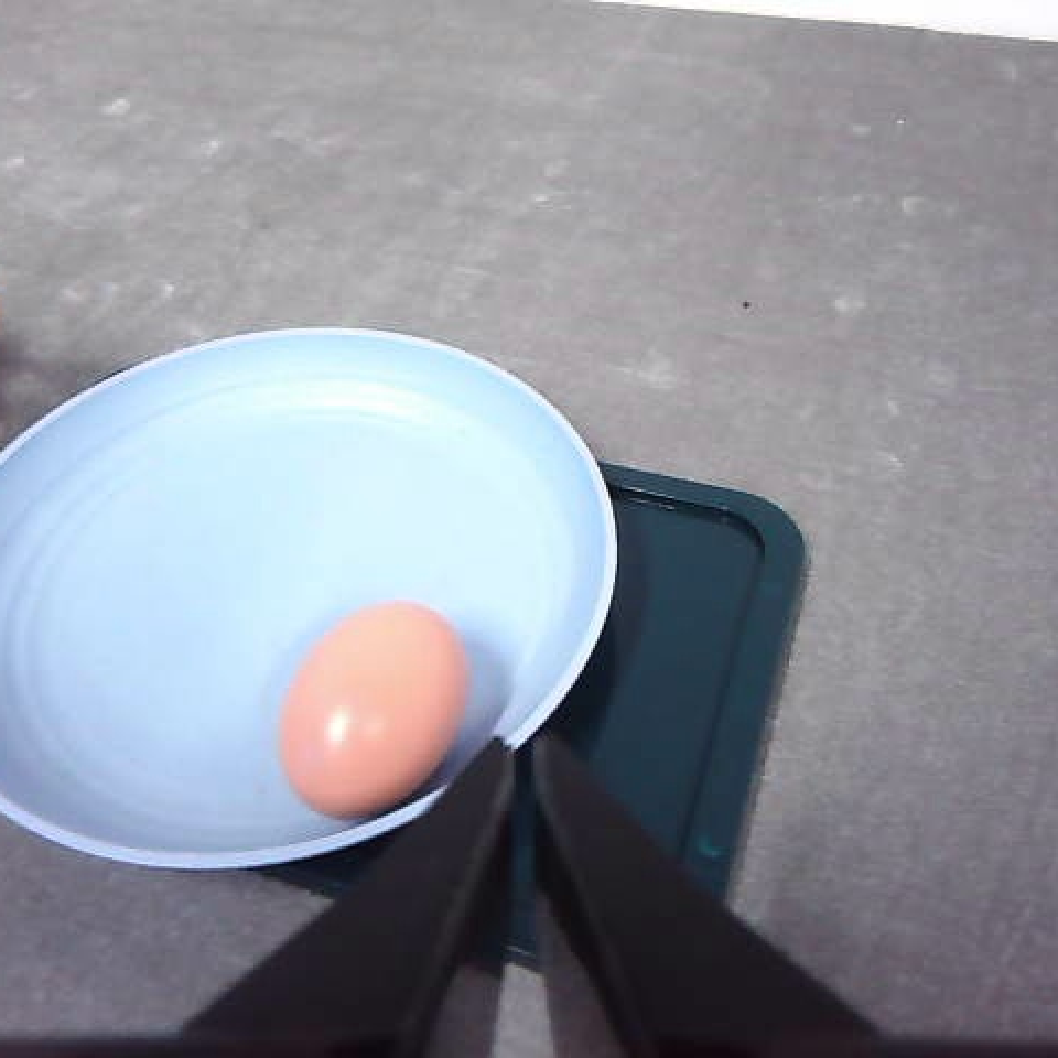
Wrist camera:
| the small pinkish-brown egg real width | 4.2 cm |
